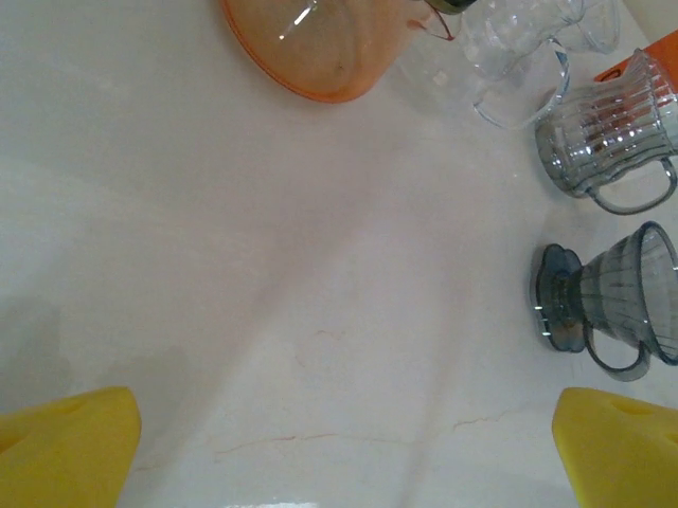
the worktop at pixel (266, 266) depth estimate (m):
0.199
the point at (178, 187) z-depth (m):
0.179
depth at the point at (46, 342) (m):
0.143
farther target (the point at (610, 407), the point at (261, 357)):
point at (261, 357)
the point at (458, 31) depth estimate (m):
0.333
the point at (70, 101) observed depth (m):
0.158
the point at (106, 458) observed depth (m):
0.083
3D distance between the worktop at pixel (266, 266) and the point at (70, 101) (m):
0.103
